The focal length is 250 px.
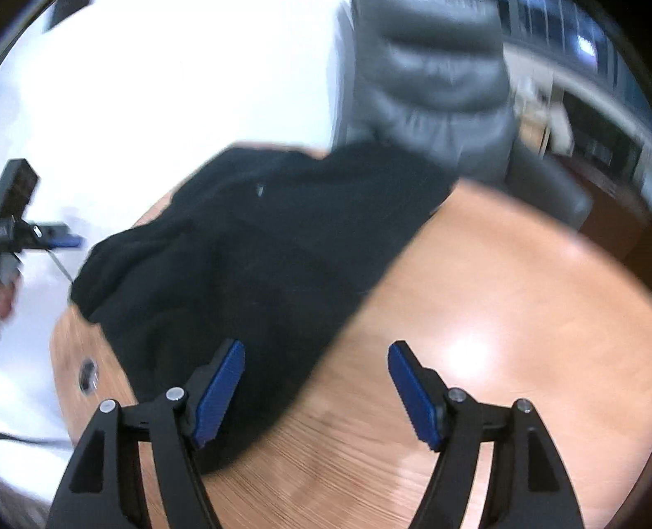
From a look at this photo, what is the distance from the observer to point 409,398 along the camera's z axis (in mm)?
85

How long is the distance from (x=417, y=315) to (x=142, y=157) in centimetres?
52.6

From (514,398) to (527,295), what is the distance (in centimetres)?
9.1

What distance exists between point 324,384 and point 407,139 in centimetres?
71.5

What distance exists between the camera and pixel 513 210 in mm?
231

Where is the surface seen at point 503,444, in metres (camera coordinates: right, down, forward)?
(0.060, 0.058, 0.054)

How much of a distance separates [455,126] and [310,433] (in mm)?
830

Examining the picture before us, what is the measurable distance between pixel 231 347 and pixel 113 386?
0.22 meters

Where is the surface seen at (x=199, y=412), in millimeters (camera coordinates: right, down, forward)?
(-38, 45, 62)

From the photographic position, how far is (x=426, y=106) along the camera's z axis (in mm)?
631

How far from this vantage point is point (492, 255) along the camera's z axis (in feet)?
0.68

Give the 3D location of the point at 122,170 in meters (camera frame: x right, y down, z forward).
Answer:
(-0.380, -0.186, 0.349)

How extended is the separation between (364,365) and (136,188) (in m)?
0.51

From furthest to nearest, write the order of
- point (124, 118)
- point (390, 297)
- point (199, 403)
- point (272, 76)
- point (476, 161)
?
point (476, 161) → point (272, 76) → point (124, 118) → point (390, 297) → point (199, 403)

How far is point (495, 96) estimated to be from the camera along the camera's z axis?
55.3 centimetres

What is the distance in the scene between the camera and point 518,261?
19.6 cm

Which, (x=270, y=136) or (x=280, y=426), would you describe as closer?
(x=280, y=426)

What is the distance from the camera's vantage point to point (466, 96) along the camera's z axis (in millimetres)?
577

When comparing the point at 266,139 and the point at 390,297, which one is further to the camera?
the point at 266,139

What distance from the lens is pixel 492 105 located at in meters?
0.58

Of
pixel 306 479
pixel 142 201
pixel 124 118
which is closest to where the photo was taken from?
pixel 306 479

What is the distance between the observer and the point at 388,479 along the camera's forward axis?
11.9 cm

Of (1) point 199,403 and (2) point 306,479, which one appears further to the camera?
(2) point 306,479
